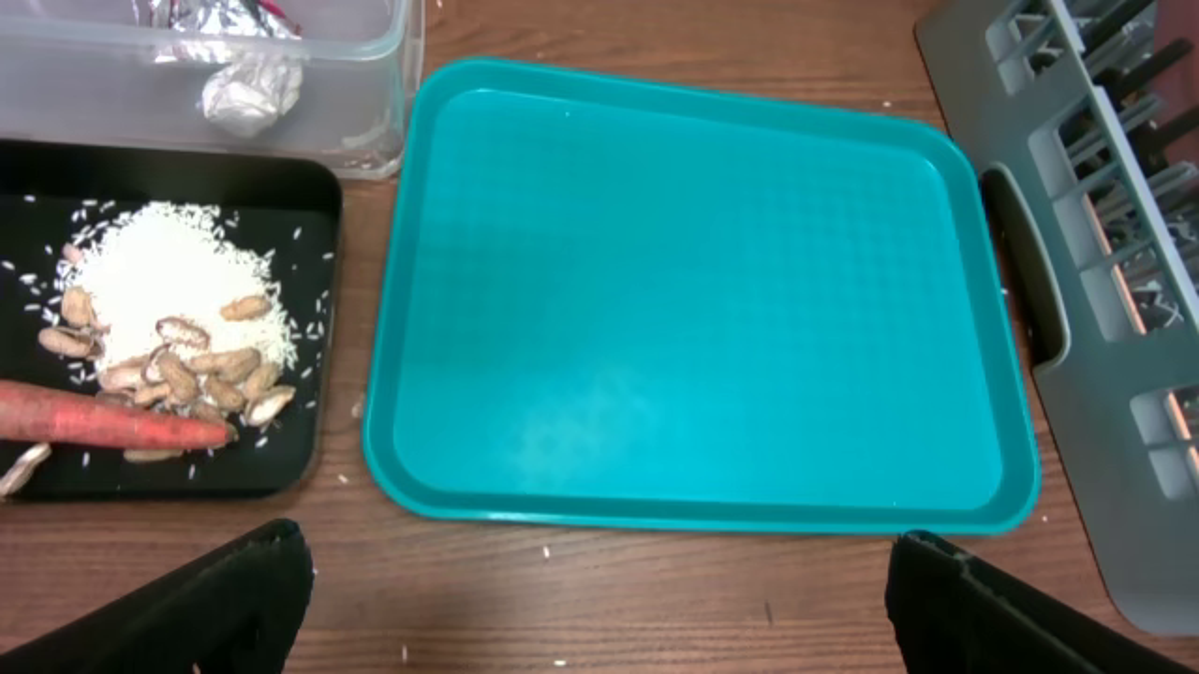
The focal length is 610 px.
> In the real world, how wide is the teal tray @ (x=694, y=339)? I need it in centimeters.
41 centimeters
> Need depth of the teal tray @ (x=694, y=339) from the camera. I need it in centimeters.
38 centimeters
